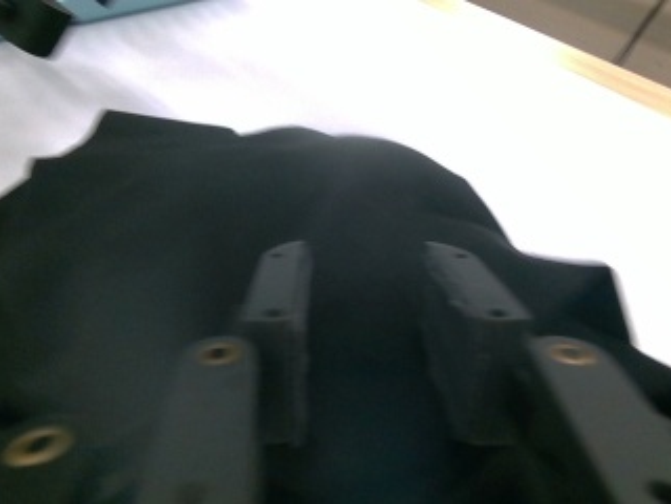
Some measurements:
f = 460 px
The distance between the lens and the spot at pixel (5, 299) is 14.8 cm.
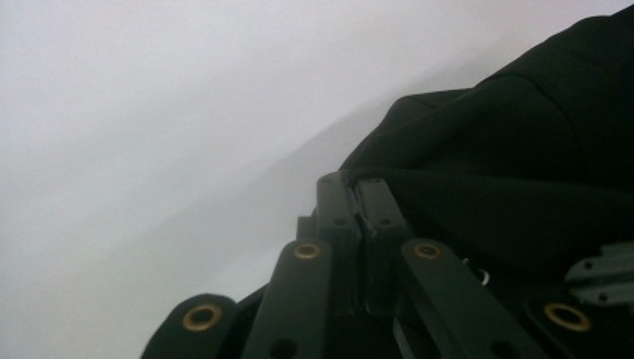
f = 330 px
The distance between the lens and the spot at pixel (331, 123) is 19.7 cm.
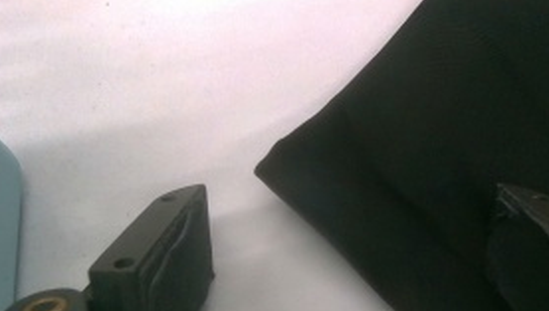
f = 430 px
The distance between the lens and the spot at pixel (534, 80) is 11.1 cm.
